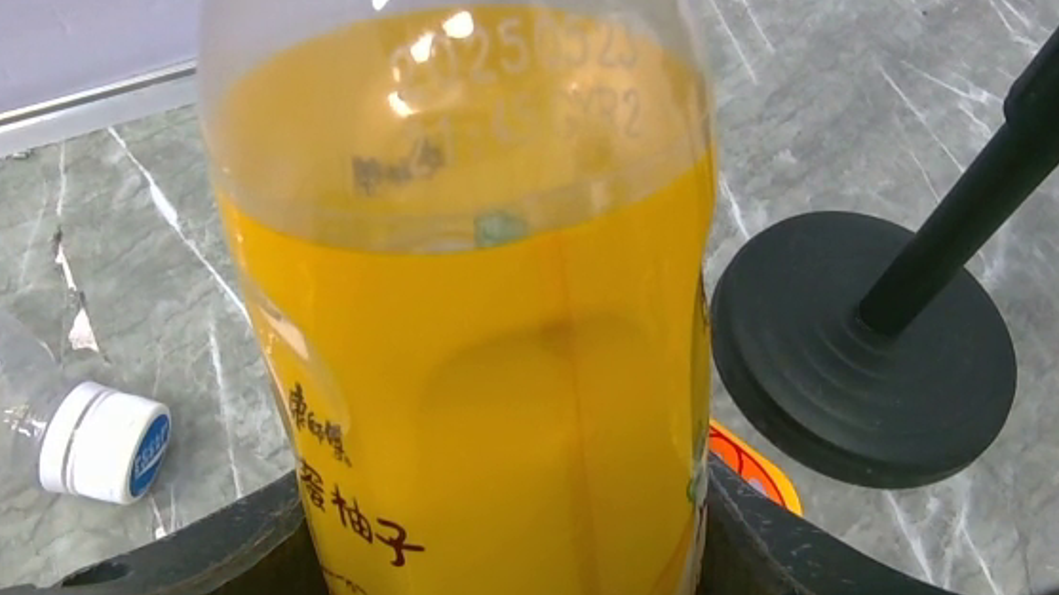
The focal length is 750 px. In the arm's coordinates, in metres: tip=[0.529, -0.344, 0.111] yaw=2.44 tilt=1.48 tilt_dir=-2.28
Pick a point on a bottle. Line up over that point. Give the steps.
Bottle: pixel (457, 130)
Spot straight below the gripper: (509, 577)
Error right in the picture ≈ -0.013 m
Error up in the picture ≈ -0.019 m (as if seen from straight overhead; perspective puts the point's pixel above the landing spot)
Picture right, in the arm's axes = (cos(yaw), sin(yaw)) = (cos(2.44), sin(2.44)) = (-0.764, 0.645)
Picture up, in the arm's axes = (-sin(yaw), cos(yaw)) = (-0.645, -0.764)
Move = error right * picture right + error up * picture up = -0.013 * (-0.764, 0.645) + (-0.019) * (-0.645, -0.764) = (0.022, 0.006) m
Goal = tip + move = (0.529, -0.344) + (0.022, 0.006) = (0.551, -0.338) m
Length of the move = sqrt(0.022^2 + 0.006^2) = 0.023 m
Lined up before moving (within 0.02 m)? 0.023 >= 0.02, so no
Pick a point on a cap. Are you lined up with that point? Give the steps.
Cap: pixel (105, 438)
Spot straight below the gripper: (509, 577)
Error right in the picture ≈ -0.110 m
Error up in the picture ≈ 0.021 m
Picture right, in the arm's axes = (cos(yaw), sin(yaw)) = (cos(2.44), sin(2.44)) = (-0.764, 0.645)
Picture up, in the arm's axes = (-sin(yaw), cos(yaw)) = (-0.645, -0.764)
Move = error right * picture right + error up * picture up = -0.110 * (-0.764, 0.645) + 0.021 * (-0.645, -0.764) = (0.070, -0.087) m
Goal = tip + move = (0.529, -0.344) + (0.070, -0.087) = (0.599, -0.431) m
Length of the move = sqrt(0.070^2 + (-0.087)^2) = 0.112 m
Lined up (within 0.02 m)? 0.112 >= 0.02, so no
